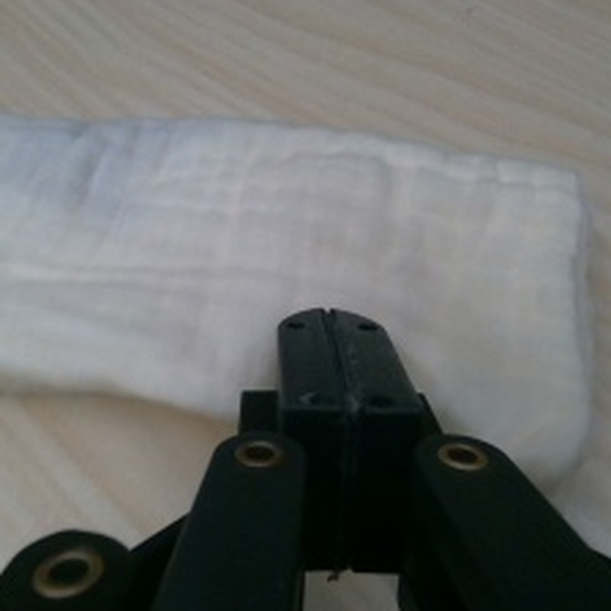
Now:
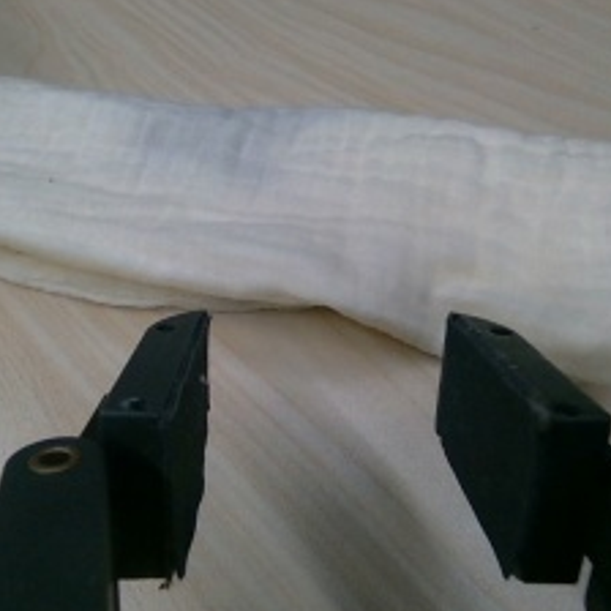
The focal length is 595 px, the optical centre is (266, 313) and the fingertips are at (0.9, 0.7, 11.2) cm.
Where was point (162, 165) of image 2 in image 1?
out of view
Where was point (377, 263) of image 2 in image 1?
[243, 337]
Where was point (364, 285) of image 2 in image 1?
[222, 372]
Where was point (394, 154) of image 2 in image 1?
[279, 180]
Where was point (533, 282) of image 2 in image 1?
[443, 365]
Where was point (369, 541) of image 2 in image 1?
out of view
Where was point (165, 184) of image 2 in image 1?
out of view
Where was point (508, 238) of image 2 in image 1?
[417, 298]
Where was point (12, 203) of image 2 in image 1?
out of view
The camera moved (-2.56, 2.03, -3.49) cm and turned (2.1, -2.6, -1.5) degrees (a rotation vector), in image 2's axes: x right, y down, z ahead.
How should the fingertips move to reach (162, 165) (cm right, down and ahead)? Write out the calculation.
Match in image 1: out of view, so can't triangulate
Estimated depth ≈ 17.5 cm
Right of the camera = (x - centre x) × depth / focal length = (162 - 266) × 17.5 / 595 = -3.1 cm
Down from the camera = (y - centre y) × depth / focal length = (165 - 313) × 17.5 / 595 = -4.4 cm
Offset = (right, down, depth) - fingertips = (-3.1, -4.4, 17.5) - (0.9, 0.7, 11.2) = (-4.0, -5.1, 6.3) cm
Would the fingertips close on that exact spot? no
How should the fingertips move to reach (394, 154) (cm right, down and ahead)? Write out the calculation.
Match in image 1: (279, 180)
Lens distortion: small
Without the rotation = (279, 180) rotated by (-2.1, 2.6, 1.5) degrees = (309, 203)
Shift in x = 309 - 394 = -85 px
Pixels from centre = 309 - 266 = 43 px
Depth = (focal length × move right - pixels from centre × move ahead) / shift = (595 × (-2.56) - 43 × (-3.49)) / (-85) = (-1523.2 - (-150.07)) / (-85) = -1373.13 / (-85) = 16.2 cm
Right of the camera = (x - centre x) × depth / focal length = (394 - 266) × 16.2 / 595 = 3.5 cm
Down from the camera = (y - centre y) × depth / focal length = (154 - 313) × 16.2 / 595 = -4.3 cm
Offset = (right, down, depth) - fingertips = (3.5, -4.3, 16.2) - (0.9, 0.7, 11.2) = (2.6, -5.0, 5.0) cm
Would the fingertips close on that exact spot? no
